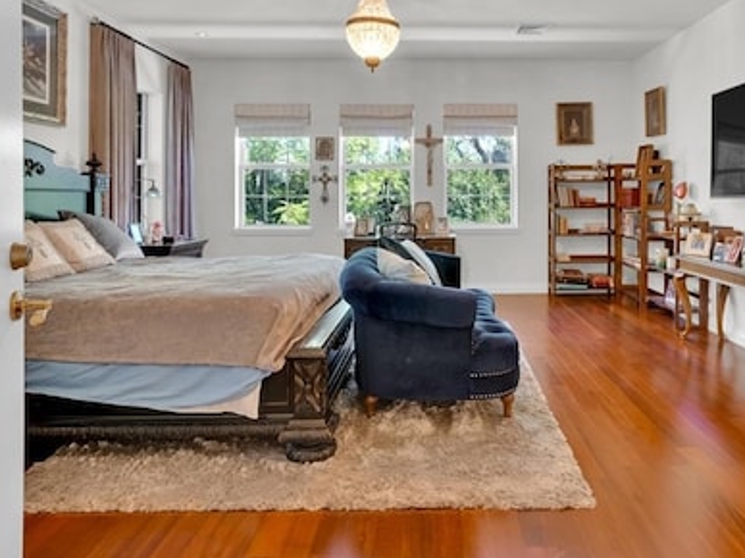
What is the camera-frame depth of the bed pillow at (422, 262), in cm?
392.8
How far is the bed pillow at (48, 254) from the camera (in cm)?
323.4
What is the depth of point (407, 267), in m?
3.227
